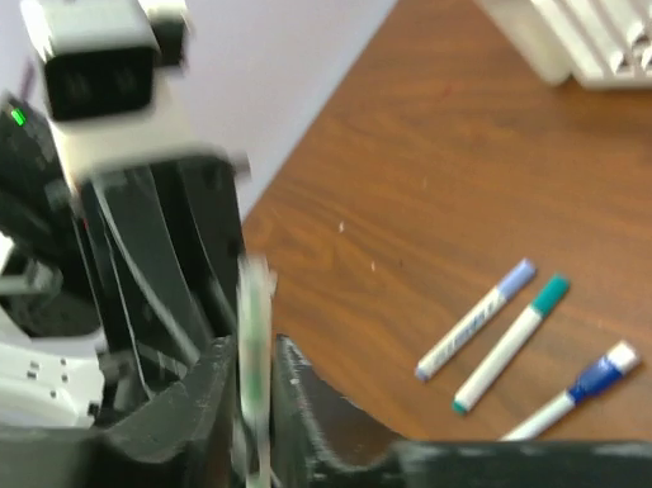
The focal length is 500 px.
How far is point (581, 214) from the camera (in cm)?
37.6
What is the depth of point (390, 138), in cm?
59.9
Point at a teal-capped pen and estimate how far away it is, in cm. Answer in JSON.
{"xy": [534, 313], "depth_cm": 35.8}
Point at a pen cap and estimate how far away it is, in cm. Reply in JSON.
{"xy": [557, 285], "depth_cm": 35.5}
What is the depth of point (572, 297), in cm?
35.2
